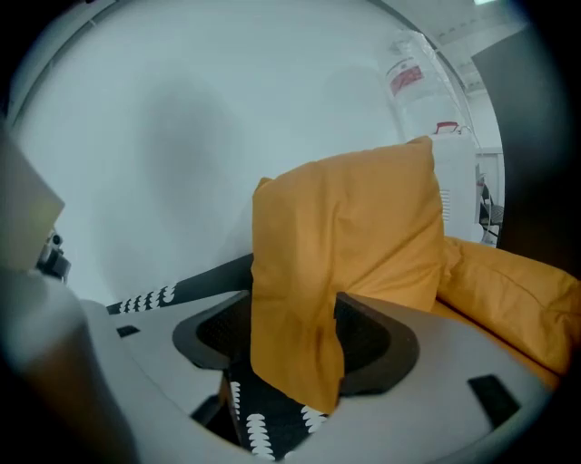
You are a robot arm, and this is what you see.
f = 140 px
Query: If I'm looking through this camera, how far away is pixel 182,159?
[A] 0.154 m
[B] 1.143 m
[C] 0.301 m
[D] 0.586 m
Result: C
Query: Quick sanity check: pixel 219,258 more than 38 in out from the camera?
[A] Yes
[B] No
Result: B
